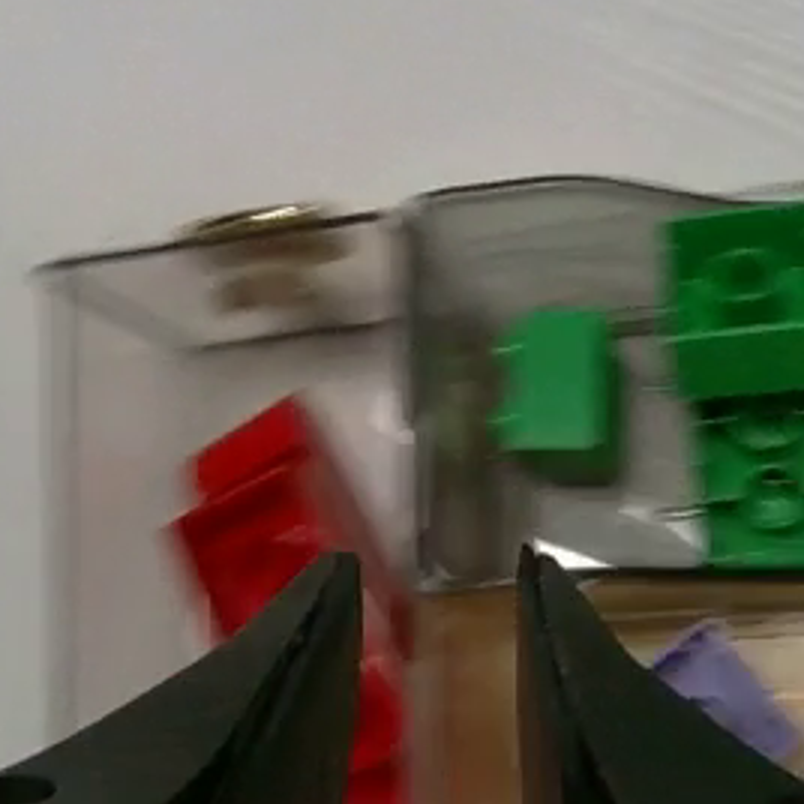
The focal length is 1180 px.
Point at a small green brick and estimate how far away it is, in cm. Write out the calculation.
Pixel: (757, 304)
Endpoints: (744, 207), (761, 395)
Span in the image = √((761 - 744)² + (395 - 207)²) = 189 px
Physical span ≈ 3.6 cm
Distance = focal length × physical span / span in the image = 1180 × 3.6 / 189 = 22.5 cm
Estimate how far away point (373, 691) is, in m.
0.238
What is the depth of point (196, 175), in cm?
32.0
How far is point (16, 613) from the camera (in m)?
0.310
